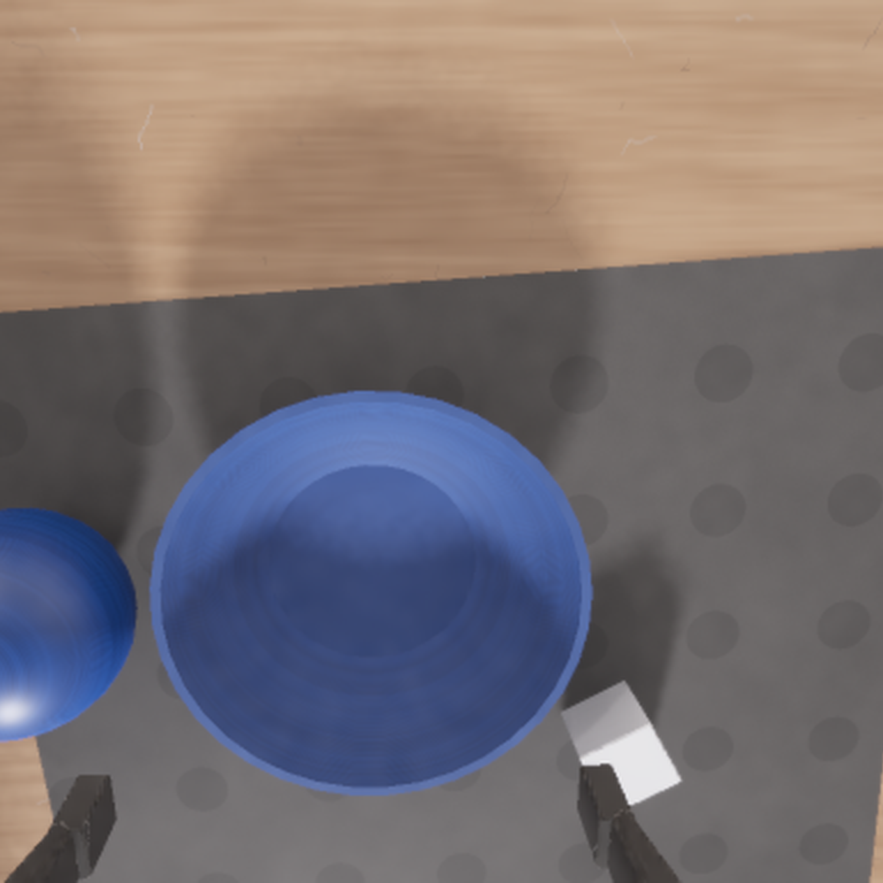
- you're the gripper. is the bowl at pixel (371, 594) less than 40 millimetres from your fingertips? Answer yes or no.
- no
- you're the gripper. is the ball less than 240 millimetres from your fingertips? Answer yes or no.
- yes
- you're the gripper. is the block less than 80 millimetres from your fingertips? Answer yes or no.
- no
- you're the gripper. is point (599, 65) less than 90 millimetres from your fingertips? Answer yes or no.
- no
